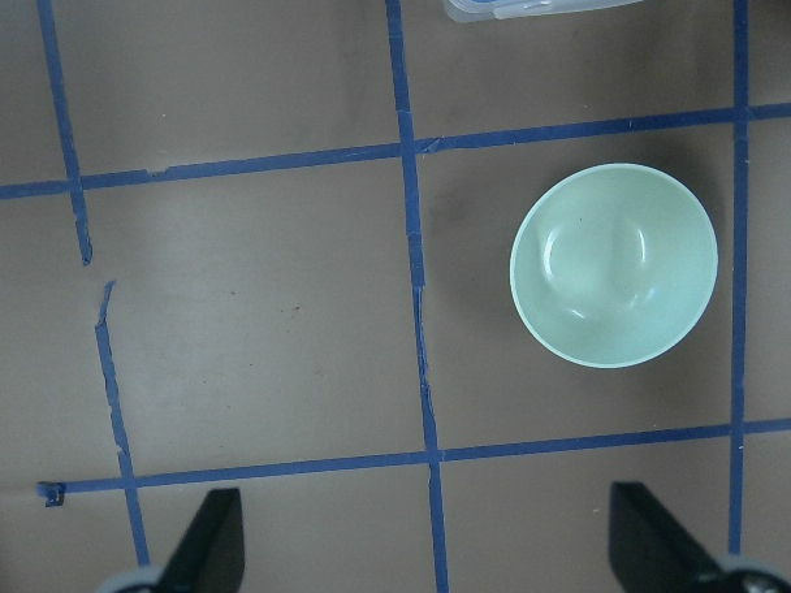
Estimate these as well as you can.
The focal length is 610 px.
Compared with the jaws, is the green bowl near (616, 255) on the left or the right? right
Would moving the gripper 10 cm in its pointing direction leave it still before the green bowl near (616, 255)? Yes.
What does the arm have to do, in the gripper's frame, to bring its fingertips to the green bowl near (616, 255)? 16.1 cm right, 4.5 cm up, 28.8 cm forward.
